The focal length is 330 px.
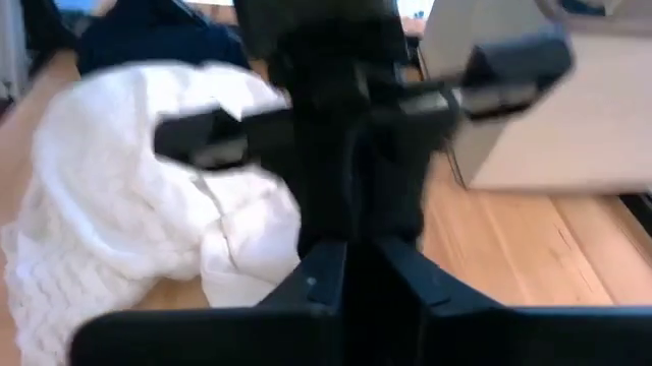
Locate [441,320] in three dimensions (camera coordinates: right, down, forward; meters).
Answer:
(0.018, 0.022, 0.054)

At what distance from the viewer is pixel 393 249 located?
0.085m

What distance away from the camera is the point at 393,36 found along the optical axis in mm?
115

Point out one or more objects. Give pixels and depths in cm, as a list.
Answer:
- black garment [158, 43]: 40.1 cm

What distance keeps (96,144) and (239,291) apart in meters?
0.180

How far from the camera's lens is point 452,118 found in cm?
12.4

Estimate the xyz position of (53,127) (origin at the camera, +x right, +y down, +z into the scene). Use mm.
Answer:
(-256, -52, 300)

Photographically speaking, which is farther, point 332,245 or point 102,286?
point 102,286

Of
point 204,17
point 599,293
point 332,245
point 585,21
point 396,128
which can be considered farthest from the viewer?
point 204,17

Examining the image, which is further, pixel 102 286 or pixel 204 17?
pixel 204 17

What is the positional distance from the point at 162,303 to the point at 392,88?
25.7 cm

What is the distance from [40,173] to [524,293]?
0.441m

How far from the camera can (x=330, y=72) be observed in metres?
0.121

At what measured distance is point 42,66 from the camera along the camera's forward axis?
44.6cm

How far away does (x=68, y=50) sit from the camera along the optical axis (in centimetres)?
47.7

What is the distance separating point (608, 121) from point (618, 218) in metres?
0.151

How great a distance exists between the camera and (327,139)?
0.121m

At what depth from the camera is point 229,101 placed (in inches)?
13.68
